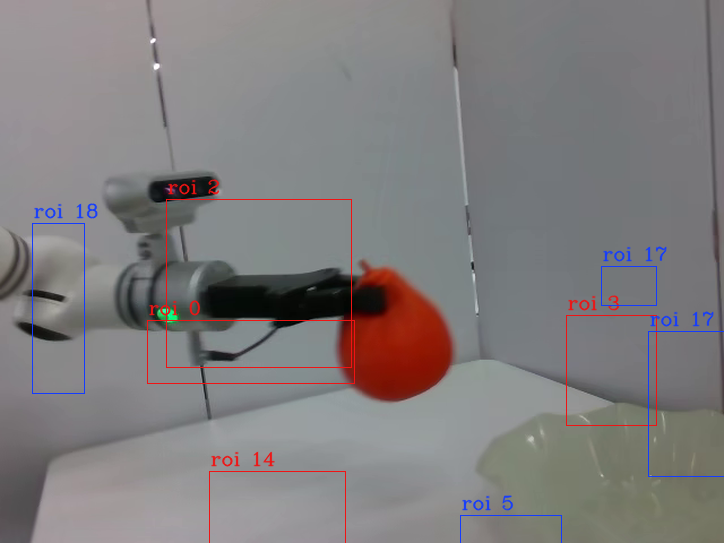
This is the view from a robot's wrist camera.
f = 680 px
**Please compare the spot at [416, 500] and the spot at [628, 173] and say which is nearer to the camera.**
spot at [416, 500]

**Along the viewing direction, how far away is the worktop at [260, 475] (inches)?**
27.0

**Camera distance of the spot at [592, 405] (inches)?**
30.7

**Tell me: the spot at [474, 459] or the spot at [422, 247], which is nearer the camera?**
spot at [474, 459]

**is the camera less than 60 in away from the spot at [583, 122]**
Yep

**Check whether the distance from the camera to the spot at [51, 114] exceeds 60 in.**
Nope

